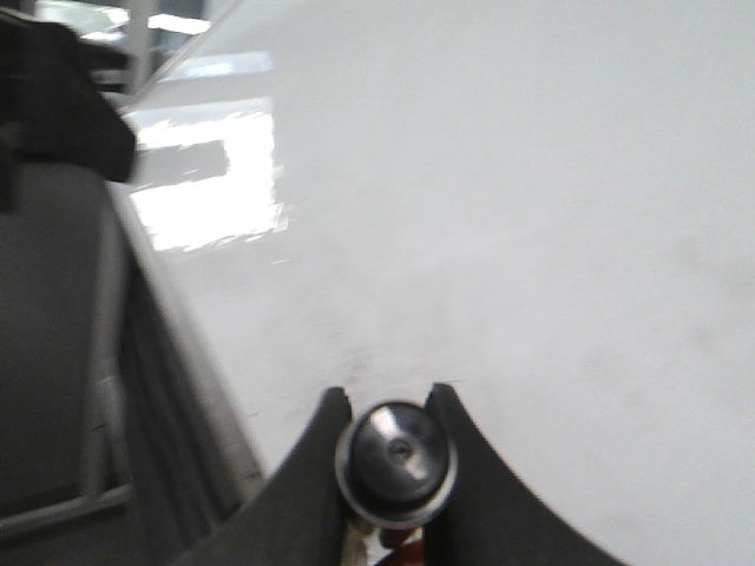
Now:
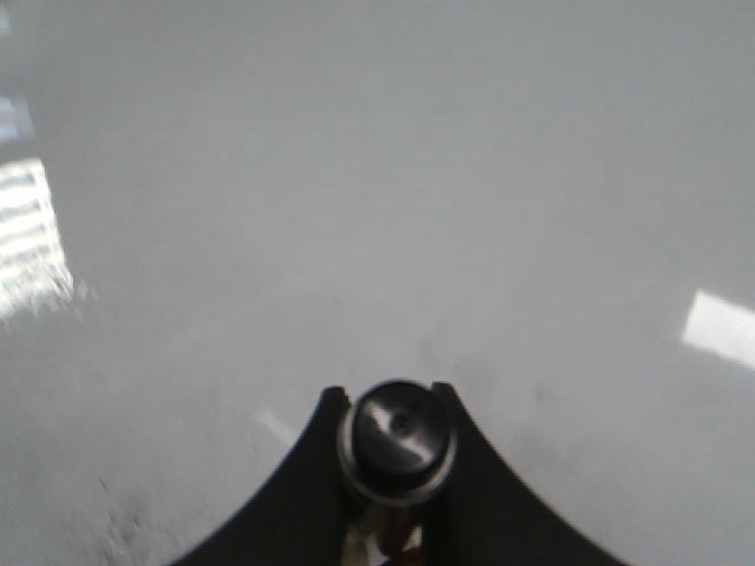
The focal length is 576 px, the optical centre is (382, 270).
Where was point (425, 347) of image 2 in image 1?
[685, 252]
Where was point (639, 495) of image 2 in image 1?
out of view
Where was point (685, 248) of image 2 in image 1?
out of view
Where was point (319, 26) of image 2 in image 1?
out of view
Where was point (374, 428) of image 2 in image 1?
on the gripper
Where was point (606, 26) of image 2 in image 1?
out of view
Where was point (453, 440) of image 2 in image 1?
on the gripper
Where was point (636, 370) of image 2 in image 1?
out of view
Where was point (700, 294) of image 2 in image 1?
out of view
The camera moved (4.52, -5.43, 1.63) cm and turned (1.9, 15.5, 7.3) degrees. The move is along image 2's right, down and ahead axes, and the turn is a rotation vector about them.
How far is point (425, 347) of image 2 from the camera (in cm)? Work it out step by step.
Match in image 1: (685, 252)
Lens distortion: small
With the camera's turn undone = (685, 252) rotated by (-1.9, -15.5, -7.3) degrees = (504, 247)
Shift in y = 247 - 347 = -100 px
Pixels from centre = 247 - 270 = -23 px
Depth = (focal length * move down - pixels from centre * move ahead) / shift = (576 * (-5.43) - (-23) * 1.63) / (-100) = (-3127.68 - (-37.49)) / (-100) = -3090.19 / (-100) = 30.9 cm
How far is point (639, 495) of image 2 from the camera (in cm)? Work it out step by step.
Match in image 1: out of view, so can't triangulate
Depth ≈ 24.6 cm
